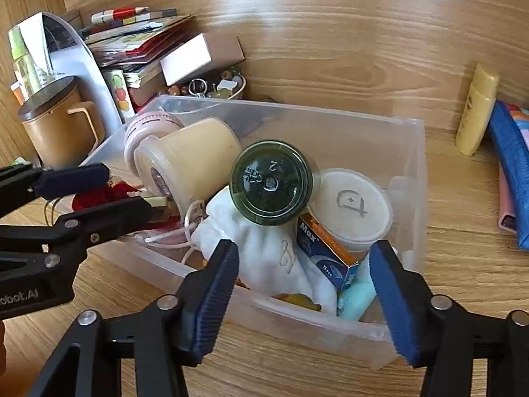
Prompt: Suppose the photo is turned upside down. Does the green bottle located at column 271, row 184 end up nearer the bottom than the white pouch?
Response: yes

Prompt: Suppose a haze effect is added that grows stronger toward the bottom of the picture; which of the green bottle located at column 271, row 184 or the white pouch looks hazier?
Response: the white pouch

